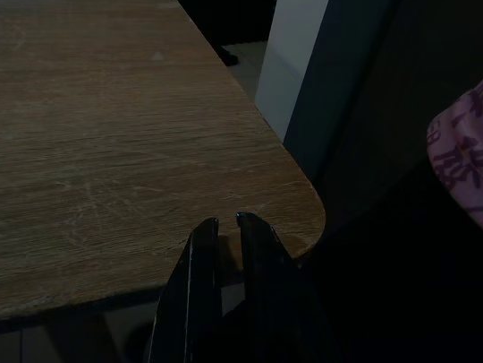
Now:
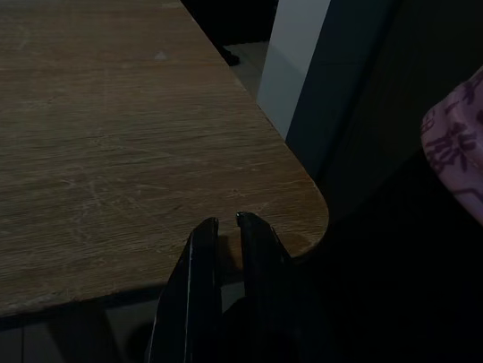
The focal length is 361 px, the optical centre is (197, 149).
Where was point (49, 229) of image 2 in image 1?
[44, 231]
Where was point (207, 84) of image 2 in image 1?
[204, 85]
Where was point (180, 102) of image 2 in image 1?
[177, 103]
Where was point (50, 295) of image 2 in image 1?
[45, 298]
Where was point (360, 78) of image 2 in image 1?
[358, 78]
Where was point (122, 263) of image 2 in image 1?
[118, 265]
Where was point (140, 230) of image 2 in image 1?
[136, 233]
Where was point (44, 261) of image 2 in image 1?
[39, 264]
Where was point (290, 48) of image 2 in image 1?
[288, 49]
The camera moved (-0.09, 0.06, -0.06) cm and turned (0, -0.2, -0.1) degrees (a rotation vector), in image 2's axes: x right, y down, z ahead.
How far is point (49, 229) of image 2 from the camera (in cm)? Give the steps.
In image 1: (44, 231)
Lens distortion: small
Corrected for the turn = (44, 231) rotated by (0, 0.2, 0.1) degrees = (45, 231)
Disparity in x = 45 - 49 = -4 px, too small to triangulate
Depth ≈ 11.3 cm
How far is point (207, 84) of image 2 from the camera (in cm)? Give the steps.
In image 1: (204, 85)
Lens distortion: small
Corrected for the turn = (204, 85) rotated by (0, 0.2, 0.1) degrees = (205, 85)
Disparity in x = 205 - 207 = -2 px, too small to triangulate
Depth ≈ 20.3 cm
